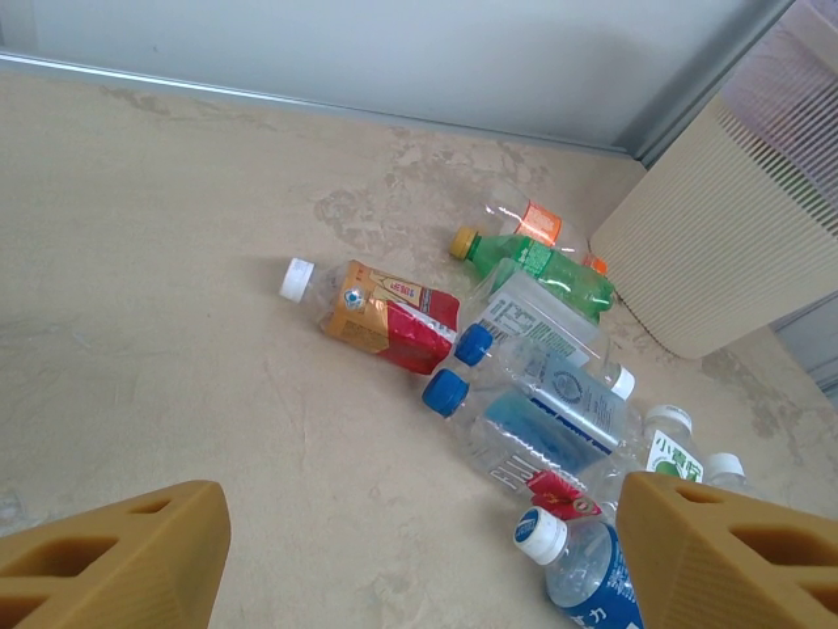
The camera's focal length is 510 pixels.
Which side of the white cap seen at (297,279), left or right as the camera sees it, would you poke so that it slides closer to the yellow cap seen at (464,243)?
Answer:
left
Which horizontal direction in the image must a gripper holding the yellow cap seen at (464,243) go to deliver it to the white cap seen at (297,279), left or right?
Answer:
left
